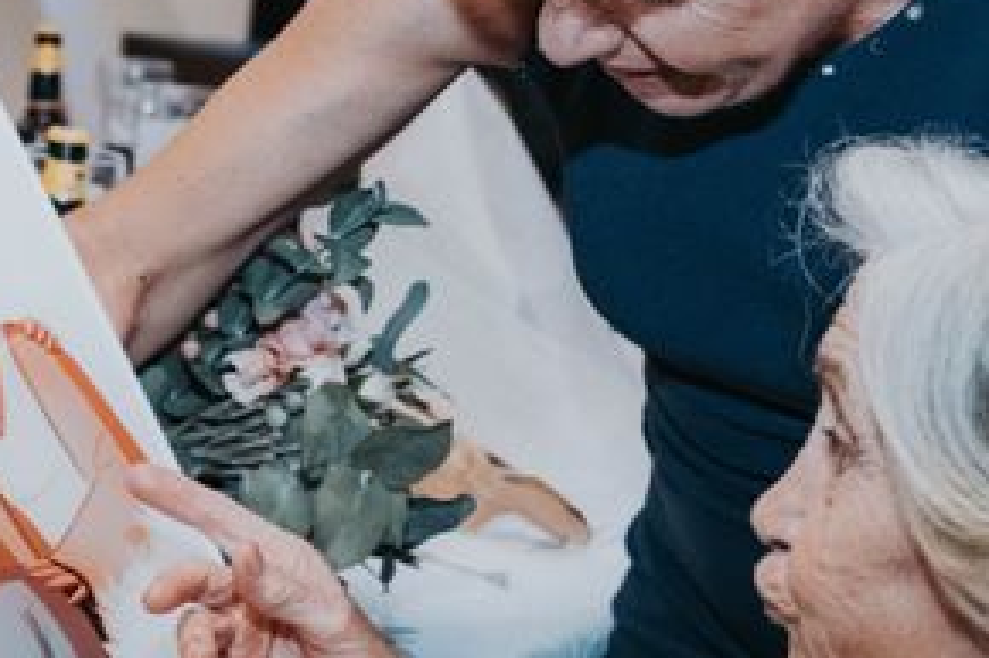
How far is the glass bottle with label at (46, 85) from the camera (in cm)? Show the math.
Endpoints: (54, 28), (34, 143)
Physical span ~ 13.4 cm
Span in the image = sqrt((54 - 34)**2 + (143 - 28)**2) = 117 px
Focal length ~ 2390 px
Depth = focal length * physical span / span in the image = 2390 * 13.4 / 117 = 273.7 cm
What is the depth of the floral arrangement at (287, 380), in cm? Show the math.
Endpoints: (424, 218), (185, 470)
Physical span ~ 23.5 cm
Span in the image = sqrt((424 - 185)**2 + (470 - 218)**2) = 347 px
Depth = focal length * physical span / span in the image = 2390 * 23.5 / 347 = 161.9 cm
